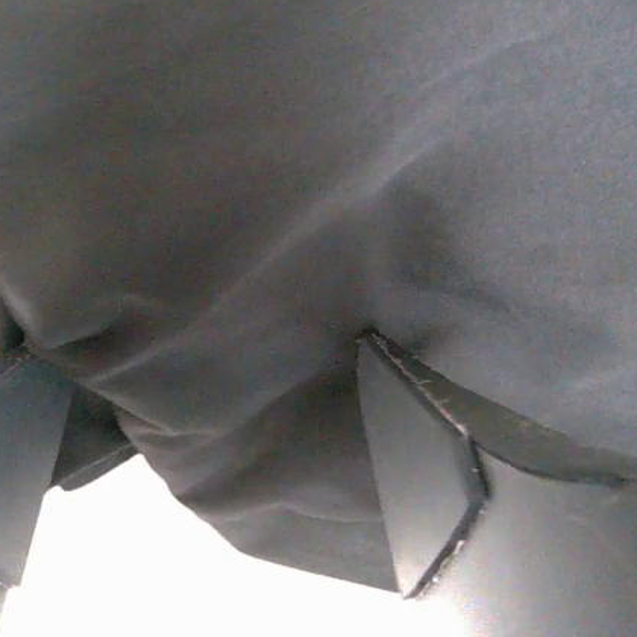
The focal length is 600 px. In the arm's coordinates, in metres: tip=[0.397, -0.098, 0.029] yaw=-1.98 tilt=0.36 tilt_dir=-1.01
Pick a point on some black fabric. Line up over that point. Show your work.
Black fabric: pixel (246, 137)
Spot straight below the gripper: (212, 345)
Gap right in the image: about 0.005 m
Gap up in the image: about 0.058 m
Image right, in the arm's axes = (cos(yaw), sin(yaw)) = (cos(-1.98), sin(-1.98)) = (-0.398, -0.917)
Image up, in the arm's axes = (-sin(yaw), cos(yaw)) = (0.917, -0.398)
Move = gap right * image right + gap up * image up = 0.005 * (-0.398, -0.917) + 0.058 * (0.917, -0.398) = (0.051, -0.028) m
New position = tip + move = (0.397, -0.098) + (0.051, -0.028) = (0.448, -0.126) m
Distance to move = sqrt(0.051^2 + (-0.028)^2) = 0.058 m
Lined up before the move (within 0.02 m)? 0.058 >= 0.02, so no
